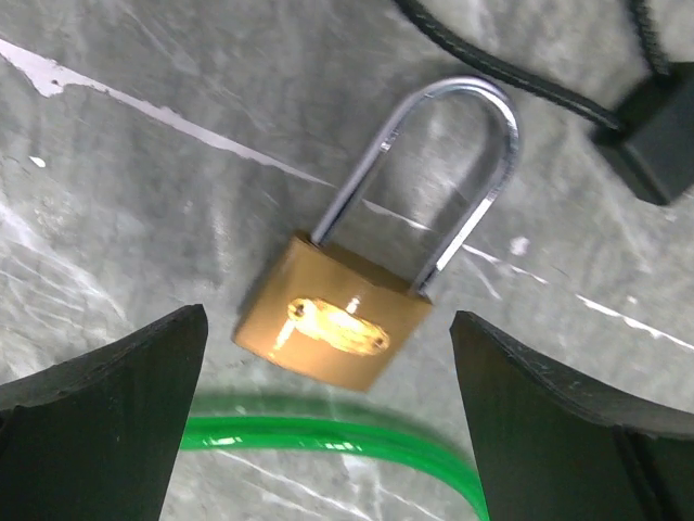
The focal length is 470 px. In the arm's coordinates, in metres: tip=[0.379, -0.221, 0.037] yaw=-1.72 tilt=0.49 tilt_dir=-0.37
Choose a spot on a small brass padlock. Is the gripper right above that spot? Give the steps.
Small brass padlock: at (334, 315)
Spot straight below the gripper: (327, 306)
Offset right in the image ≈ 0.003 m
Offset up in the image ≈ -0.004 m
Image right, in the arm's axes = (cos(yaw), sin(yaw)) = (cos(-1.72), sin(-1.72)) = (-0.149, -0.989)
Image up, in the arm's axes = (-sin(yaw), cos(yaw)) = (0.989, -0.149)
Move = offset right · image right + offset up · image up = 0.003 · (-0.149, -0.989) + (-0.004) · (0.989, -0.149) = (-0.004, -0.002) m
Target = tip + move = (0.379, -0.221) + (-0.004, -0.002) = (0.375, -0.223) m
Distance to move = √((-0.004)² + (-0.002)²) = 0.004 m
Lined up (within 0.02 m)? 0.004 < 0.02, so yes
